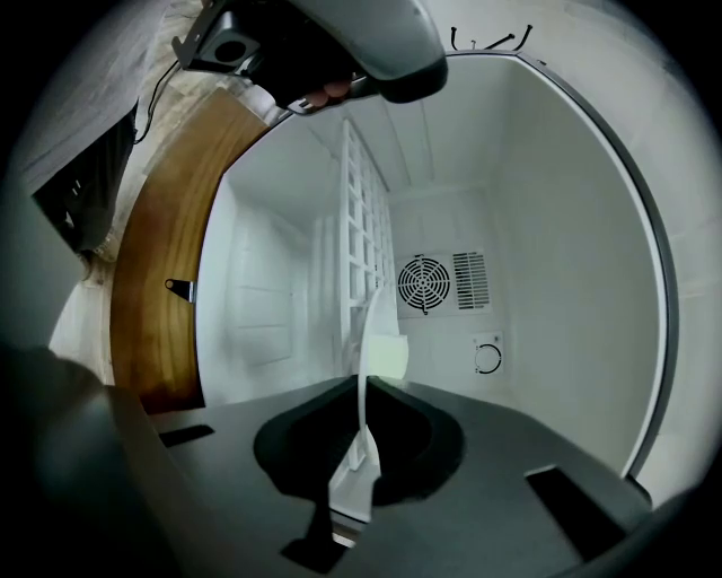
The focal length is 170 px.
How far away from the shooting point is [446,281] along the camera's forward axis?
0.26 metres

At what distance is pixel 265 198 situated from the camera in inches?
10.99

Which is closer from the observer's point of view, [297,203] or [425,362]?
[425,362]

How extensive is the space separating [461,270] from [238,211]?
1.295 ft

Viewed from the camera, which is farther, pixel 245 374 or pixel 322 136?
pixel 245 374

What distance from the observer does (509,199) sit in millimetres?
187

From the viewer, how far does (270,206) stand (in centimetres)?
29.8

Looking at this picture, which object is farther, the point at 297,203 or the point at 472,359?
the point at 297,203

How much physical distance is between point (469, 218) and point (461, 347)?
0.21 m

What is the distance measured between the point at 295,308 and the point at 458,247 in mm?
327

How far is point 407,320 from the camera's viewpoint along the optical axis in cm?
27.0

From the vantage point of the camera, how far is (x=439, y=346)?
0.810 ft

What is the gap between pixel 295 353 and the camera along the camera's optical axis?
0.32 meters

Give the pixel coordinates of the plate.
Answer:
(363,362)

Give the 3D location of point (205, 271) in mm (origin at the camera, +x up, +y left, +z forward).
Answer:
(23, 233, 201)

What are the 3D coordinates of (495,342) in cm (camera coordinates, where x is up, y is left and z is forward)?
(-8.5, -20.2, 21.5)

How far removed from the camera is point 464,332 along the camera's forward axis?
23.6cm

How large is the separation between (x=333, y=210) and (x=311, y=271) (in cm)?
13.4
